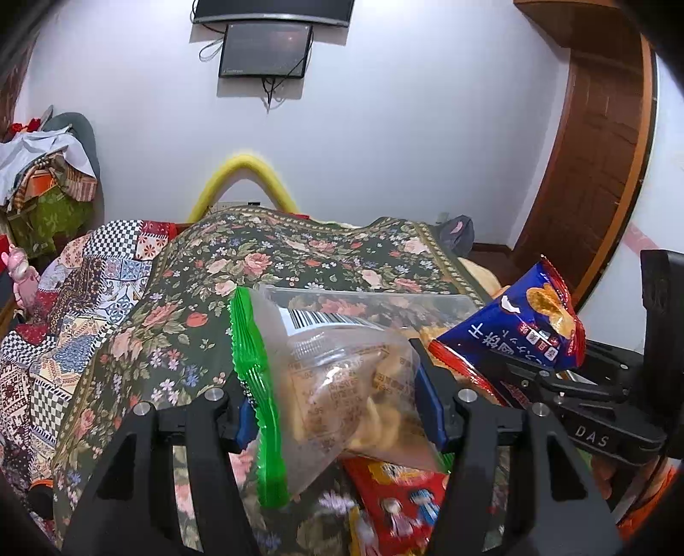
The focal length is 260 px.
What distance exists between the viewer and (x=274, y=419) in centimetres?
7.1

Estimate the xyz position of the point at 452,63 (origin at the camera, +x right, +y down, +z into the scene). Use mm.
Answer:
(614, -1197, 1012)

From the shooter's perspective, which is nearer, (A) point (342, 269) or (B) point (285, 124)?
(A) point (342, 269)

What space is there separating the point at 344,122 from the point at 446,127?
2.021 ft

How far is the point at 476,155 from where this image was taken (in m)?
1.422

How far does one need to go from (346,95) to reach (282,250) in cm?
106.3

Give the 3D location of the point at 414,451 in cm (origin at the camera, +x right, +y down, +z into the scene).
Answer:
(2.9, 7.2, 8.8)

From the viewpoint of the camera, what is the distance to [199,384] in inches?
8.81

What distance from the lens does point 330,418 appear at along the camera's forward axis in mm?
81

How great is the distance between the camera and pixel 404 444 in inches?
3.50

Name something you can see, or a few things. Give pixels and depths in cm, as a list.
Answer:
- floral bedspread [265, 256]: 40.5 cm

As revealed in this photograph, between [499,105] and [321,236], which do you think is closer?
[321,236]

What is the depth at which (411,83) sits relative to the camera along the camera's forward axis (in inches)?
42.30

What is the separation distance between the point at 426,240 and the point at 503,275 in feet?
5.136

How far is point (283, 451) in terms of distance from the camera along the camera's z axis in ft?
0.225

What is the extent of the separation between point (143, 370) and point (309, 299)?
0.207 metres

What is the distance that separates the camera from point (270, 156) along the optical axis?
3.877 ft

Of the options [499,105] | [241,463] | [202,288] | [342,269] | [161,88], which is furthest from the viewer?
[499,105]
